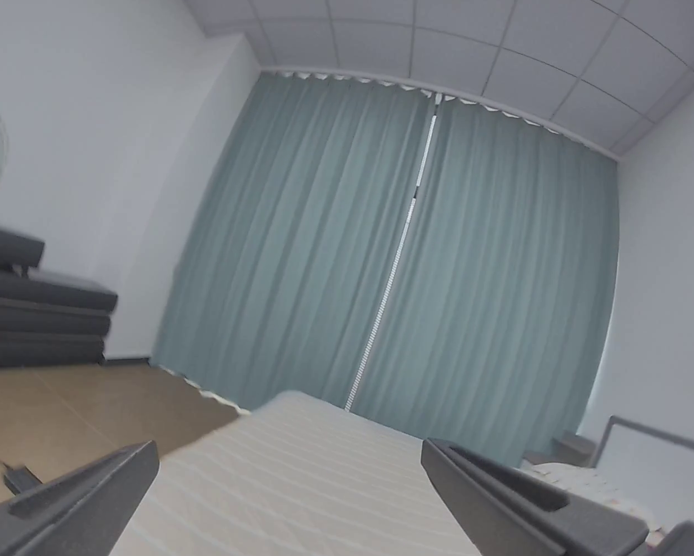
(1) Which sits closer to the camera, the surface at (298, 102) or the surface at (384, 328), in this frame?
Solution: surface at (384, 328)
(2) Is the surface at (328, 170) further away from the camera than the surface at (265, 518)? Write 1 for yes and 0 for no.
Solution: 1
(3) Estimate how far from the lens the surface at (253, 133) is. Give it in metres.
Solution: 2.29
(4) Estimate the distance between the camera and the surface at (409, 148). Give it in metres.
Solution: 2.13
